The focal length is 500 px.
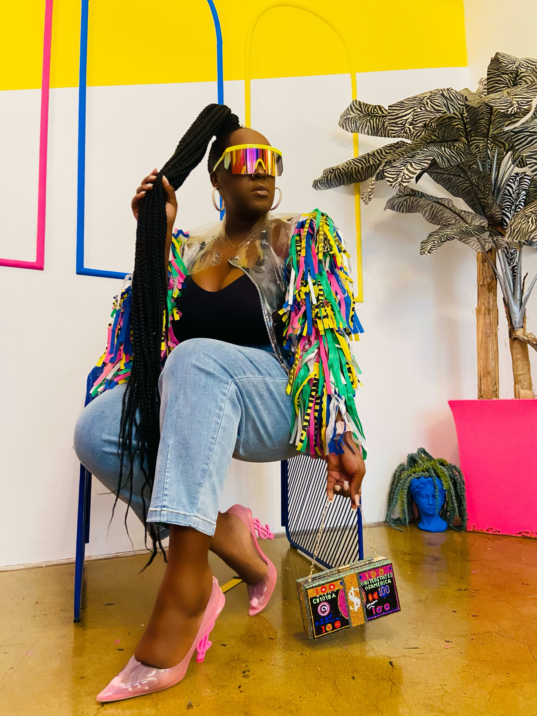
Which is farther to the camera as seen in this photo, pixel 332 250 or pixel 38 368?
pixel 38 368

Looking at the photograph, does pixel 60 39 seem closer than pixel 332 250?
No

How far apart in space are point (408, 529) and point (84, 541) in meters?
1.24

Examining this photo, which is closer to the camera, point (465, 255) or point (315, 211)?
point (315, 211)

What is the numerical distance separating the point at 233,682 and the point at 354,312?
2.59 feet

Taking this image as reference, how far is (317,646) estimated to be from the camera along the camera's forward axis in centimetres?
97

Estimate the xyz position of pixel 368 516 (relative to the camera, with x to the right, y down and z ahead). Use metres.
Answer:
(0.40, 0.63, 1.99)

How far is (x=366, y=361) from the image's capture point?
6.84 feet

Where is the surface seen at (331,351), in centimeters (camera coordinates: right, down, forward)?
(14, -1, 107)

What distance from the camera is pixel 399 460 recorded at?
81.4 inches

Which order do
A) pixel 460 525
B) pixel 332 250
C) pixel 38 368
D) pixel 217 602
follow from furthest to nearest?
pixel 460 525, pixel 38 368, pixel 332 250, pixel 217 602

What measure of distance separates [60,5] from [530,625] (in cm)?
232

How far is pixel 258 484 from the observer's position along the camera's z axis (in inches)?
72.4

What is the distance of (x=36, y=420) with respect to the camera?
1602 millimetres

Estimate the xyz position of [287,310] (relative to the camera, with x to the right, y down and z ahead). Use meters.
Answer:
(0.04, -0.11, 1.15)

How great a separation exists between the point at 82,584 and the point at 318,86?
2.06 metres

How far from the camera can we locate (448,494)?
188 centimetres

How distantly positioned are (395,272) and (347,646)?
5.17 feet

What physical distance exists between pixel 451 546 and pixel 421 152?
53.6 inches

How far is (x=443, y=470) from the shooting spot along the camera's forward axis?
6.26 ft

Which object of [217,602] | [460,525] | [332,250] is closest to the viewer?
[217,602]

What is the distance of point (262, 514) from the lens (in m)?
1.83

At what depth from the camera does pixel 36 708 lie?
775 millimetres
